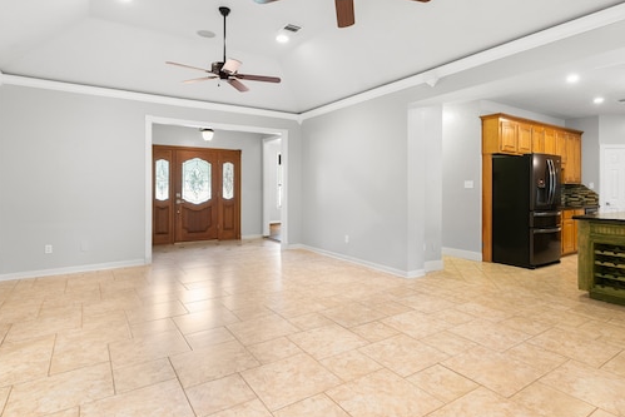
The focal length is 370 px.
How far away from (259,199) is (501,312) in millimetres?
6913

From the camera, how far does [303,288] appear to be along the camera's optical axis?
4773 millimetres

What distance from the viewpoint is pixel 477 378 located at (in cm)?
246

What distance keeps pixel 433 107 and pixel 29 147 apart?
5925 millimetres

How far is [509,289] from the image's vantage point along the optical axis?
14.7ft

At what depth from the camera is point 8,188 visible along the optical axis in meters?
5.40

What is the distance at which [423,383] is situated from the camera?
7.96 feet

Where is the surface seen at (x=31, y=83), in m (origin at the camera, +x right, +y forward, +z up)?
(-3.96, 5.48, 1.80)

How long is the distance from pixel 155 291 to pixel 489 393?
3977 millimetres

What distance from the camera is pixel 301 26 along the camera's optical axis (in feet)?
15.5

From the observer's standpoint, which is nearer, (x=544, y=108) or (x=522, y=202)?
(x=522, y=202)

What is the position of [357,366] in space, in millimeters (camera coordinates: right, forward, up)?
(339, 2704, -1139)

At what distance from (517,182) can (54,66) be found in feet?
23.4

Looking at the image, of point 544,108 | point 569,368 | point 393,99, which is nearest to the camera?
point 569,368

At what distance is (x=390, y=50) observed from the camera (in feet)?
15.2

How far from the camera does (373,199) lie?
19.0 feet

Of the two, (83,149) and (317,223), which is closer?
(83,149)

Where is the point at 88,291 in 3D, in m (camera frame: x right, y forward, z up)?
(-2.75, 4.88, -1.01)

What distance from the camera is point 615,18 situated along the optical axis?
2809 mm

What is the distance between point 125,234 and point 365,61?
15.3ft

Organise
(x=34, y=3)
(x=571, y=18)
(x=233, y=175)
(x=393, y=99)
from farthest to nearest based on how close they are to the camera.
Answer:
(x=233, y=175) > (x=393, y=99) > (x=34, y=3) > (x=571, y=18)

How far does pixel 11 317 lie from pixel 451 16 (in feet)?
17.7

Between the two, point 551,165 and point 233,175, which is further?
point 233,175
